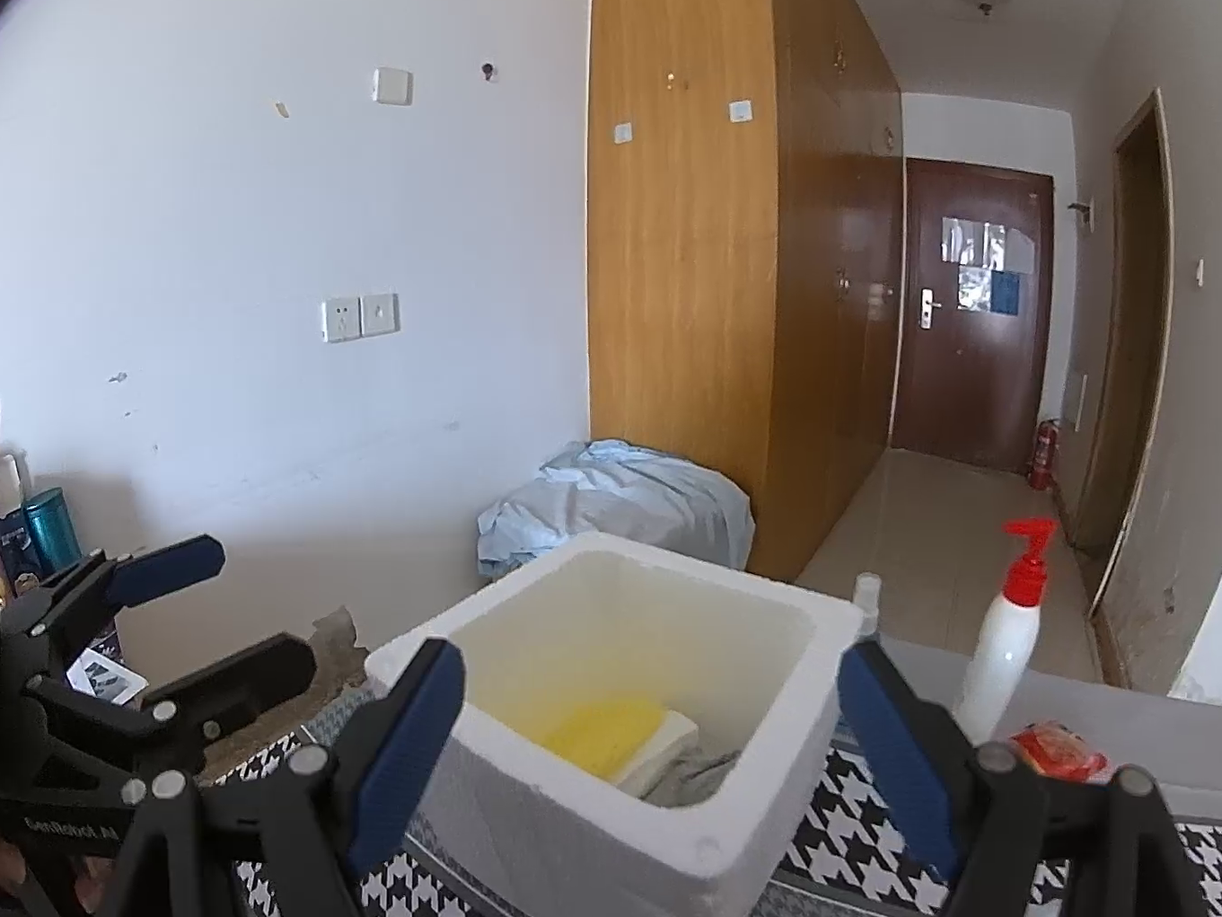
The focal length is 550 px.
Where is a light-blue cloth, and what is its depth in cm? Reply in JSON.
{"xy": [616, 488], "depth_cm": 145.1}
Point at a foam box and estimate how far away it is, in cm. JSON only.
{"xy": [651, 889], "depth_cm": 14.8}
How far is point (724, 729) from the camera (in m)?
0.304
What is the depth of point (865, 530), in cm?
240.8
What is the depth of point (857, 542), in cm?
230.6
